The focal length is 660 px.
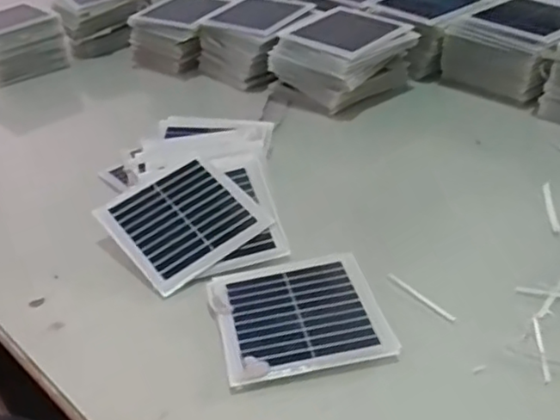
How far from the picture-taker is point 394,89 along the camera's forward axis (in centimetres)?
65.8

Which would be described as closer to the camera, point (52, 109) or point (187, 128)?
point (187, 128)

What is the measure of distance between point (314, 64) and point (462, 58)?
6.40 inches

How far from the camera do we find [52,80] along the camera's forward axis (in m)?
0.810

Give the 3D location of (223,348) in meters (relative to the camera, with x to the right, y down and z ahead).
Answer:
(-0.033, 0.081, 0.381)

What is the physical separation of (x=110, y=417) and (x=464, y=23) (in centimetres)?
46.9

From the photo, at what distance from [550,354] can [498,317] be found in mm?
36

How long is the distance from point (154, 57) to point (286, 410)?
1.814 ft

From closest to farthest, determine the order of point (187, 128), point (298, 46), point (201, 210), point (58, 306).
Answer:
point (58, 306) → point (201, 210) → point (187, 128) → point (298, 46)

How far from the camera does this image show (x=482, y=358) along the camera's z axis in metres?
0.365

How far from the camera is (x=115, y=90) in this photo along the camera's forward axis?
0.862 meters

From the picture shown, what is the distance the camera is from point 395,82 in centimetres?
65.4

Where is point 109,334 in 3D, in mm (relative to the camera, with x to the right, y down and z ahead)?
(-106, 77, 405)

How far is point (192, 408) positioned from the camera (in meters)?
0.352

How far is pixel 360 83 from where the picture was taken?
2.018 ft

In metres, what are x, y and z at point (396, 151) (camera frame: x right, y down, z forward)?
(0.101, -0.050, 0.573)

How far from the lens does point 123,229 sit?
18.39 inches

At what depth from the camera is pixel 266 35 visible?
669 mm

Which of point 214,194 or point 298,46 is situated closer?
point 214,194

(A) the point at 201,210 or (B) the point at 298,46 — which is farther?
(B) the point at 298,46

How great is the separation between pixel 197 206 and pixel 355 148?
17.8 cm

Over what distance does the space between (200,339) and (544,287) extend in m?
0.210

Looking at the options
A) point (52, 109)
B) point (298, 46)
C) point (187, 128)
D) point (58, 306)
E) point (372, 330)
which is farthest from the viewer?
point (52, 109)
